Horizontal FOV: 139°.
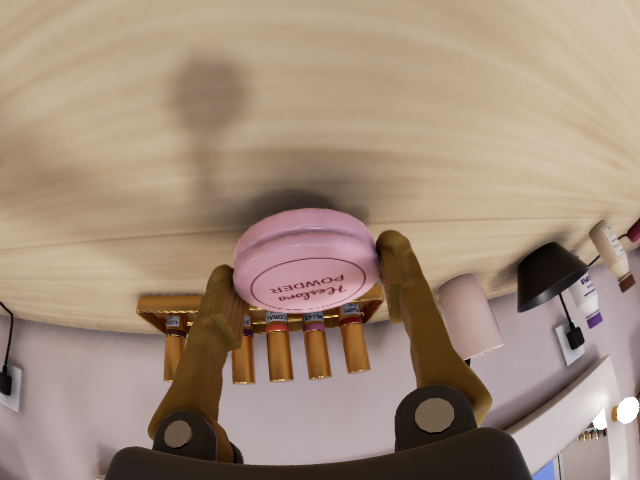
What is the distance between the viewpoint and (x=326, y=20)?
70 millimetres

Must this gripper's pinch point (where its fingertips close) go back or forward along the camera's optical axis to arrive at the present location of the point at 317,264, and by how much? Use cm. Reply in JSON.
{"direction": "back", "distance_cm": 2.7}

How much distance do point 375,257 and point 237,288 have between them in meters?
0.064

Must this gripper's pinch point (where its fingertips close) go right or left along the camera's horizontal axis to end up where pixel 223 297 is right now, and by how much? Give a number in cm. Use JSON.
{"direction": "left", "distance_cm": 3.7}

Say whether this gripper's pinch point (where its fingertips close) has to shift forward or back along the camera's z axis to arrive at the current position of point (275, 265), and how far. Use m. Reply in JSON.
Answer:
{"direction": "back", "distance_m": 0.031}

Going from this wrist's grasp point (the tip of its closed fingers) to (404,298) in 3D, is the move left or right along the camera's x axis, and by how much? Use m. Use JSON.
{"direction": "right", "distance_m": 0.036}

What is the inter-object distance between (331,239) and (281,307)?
0.061 meters

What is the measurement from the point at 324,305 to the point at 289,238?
6.2 cm

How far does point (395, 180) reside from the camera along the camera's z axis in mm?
139

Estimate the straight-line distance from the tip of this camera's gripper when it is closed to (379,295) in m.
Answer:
0.119

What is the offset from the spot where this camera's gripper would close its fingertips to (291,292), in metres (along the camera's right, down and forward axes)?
(-0.008, 0.008, -0.008)

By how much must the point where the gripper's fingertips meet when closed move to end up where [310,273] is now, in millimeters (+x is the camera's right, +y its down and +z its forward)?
(2, -3, -22)

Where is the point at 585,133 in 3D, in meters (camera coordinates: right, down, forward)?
(0.196, -0.079, 0.111)

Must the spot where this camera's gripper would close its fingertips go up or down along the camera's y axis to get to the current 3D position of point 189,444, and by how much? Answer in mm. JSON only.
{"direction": "down", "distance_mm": 34}

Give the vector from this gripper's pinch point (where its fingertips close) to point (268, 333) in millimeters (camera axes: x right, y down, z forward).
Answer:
(-42, 69, 97)

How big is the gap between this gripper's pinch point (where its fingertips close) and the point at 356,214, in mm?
50

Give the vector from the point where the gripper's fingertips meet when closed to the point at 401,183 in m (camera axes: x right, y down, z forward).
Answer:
(0.052, -0.049, 0.007)

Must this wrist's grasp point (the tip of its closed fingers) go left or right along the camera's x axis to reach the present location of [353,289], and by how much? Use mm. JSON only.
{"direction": "right", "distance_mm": 23}

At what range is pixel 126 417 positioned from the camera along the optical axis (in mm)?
230

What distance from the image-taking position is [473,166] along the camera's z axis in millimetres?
135
